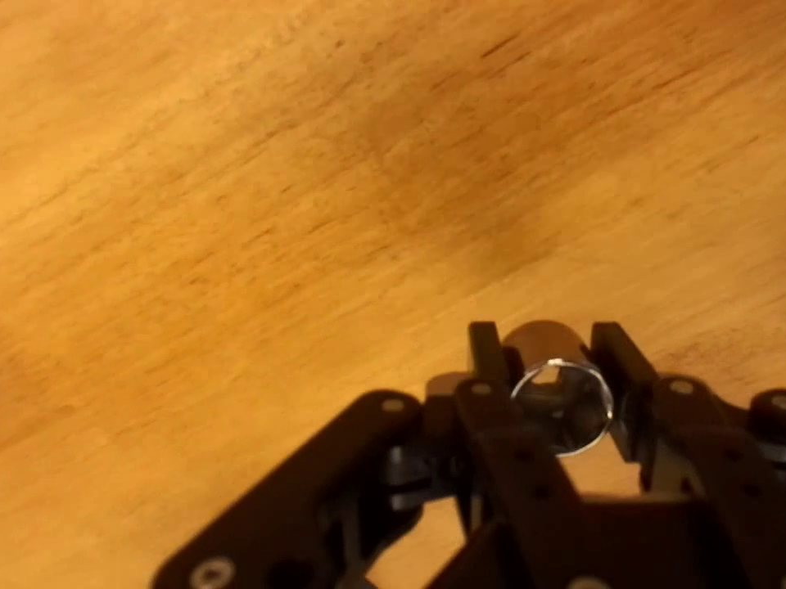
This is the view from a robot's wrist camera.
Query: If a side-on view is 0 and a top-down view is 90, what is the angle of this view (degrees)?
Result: 71 deg
